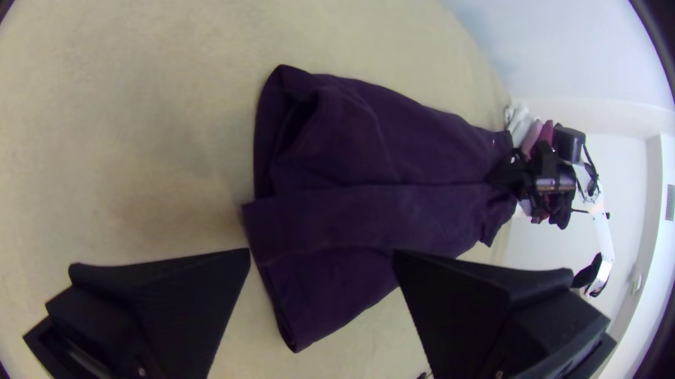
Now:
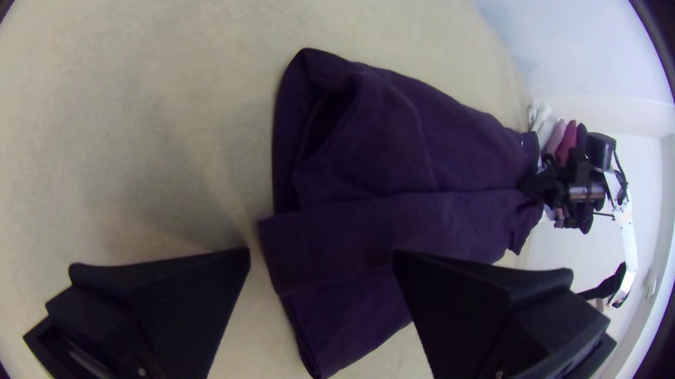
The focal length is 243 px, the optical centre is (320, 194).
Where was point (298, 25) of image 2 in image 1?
[278, 41]
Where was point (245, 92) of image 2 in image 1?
[232, 101]
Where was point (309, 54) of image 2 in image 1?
[284, 70]
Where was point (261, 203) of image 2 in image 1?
[245, 191]
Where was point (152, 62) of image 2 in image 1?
[155, 74]
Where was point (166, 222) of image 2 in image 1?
[167, 208]
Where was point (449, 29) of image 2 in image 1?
[422, 36]
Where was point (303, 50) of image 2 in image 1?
[280, 66]
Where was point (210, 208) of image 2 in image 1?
[203, 196]
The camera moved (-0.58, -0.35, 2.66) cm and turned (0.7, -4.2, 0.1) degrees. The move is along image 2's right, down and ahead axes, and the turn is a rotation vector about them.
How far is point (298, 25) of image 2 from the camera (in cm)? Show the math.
Match in image 1: (278, 41)
Lens distortion: too large to triangulate
Estimated depth ≈ 11.8 cm
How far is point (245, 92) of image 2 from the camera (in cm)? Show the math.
Match in image 1: (232, 101)
Lens distortion: too large to triangulate
Estimated depth ≈ 10.9 cm
